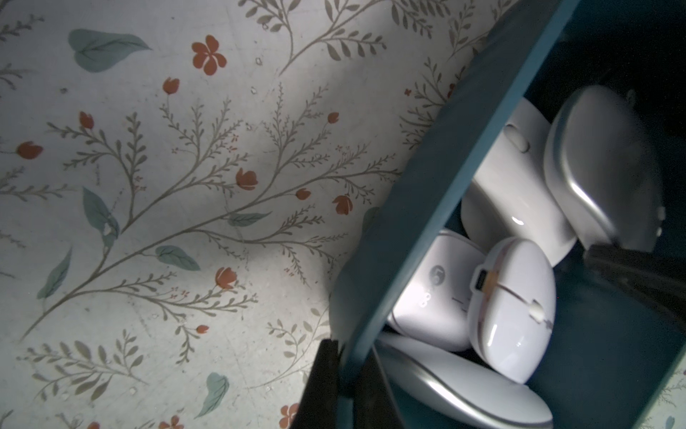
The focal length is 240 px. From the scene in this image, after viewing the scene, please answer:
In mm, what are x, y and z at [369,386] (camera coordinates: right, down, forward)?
(8, 46, 68)

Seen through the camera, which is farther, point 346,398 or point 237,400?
point 237,400

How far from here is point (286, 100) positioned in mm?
131

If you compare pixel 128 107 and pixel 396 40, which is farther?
pixel 396 40

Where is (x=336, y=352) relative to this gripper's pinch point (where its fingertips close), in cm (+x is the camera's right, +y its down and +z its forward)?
(-0.2, -0.5, -1.0)

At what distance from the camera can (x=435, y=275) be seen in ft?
0.410

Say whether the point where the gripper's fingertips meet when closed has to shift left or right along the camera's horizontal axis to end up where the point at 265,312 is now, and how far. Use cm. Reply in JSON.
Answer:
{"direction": "left", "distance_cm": 4.6}

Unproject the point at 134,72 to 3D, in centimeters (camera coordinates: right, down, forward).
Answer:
(-10.1, -6.5, 11.7)

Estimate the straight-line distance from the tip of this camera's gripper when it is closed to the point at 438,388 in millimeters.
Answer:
49

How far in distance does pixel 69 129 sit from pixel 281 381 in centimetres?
16.7

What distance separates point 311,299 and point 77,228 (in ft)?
0.406

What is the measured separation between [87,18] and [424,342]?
22.0 cm

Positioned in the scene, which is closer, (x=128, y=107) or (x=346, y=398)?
(x=346, y=398)

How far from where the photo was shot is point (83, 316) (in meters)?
0.124

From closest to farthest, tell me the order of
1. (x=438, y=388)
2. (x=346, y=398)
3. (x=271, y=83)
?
(x=346, y=398) → (x=438, y=388) → (x=271, y=83)

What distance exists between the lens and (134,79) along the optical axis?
0.385 ft

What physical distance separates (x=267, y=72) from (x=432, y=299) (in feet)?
0.464

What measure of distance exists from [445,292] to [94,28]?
8.20 inches

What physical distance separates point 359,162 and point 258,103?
0.063 metres

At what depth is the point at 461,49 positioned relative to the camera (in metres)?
0.147

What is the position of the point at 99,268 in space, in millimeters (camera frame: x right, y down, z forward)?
(-125, 26, 123)

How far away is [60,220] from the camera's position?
0.387 feet

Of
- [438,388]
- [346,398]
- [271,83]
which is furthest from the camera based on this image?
[271,83]

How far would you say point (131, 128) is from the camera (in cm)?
11.9

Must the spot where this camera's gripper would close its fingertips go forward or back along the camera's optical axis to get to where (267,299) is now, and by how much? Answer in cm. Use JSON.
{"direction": "forward", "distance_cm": 4.6}

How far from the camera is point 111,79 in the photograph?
0.115 meters

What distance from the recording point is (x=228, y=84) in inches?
4.93
